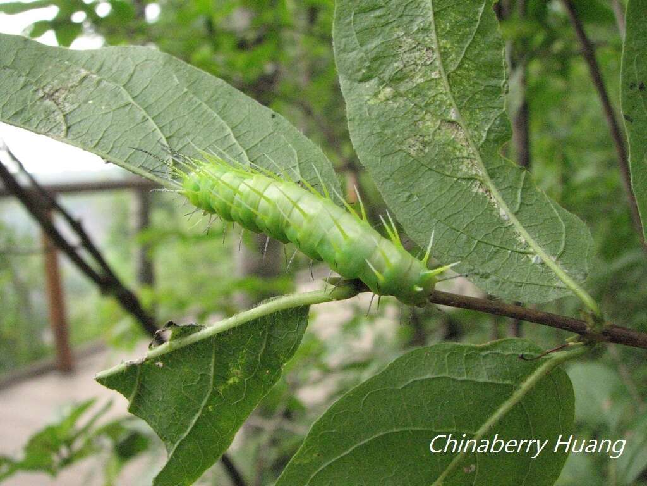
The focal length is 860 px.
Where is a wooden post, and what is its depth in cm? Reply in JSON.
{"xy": [57, 305], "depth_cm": 454.3}
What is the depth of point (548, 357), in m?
1.067
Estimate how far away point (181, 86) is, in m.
1.176
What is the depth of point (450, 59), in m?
1.113
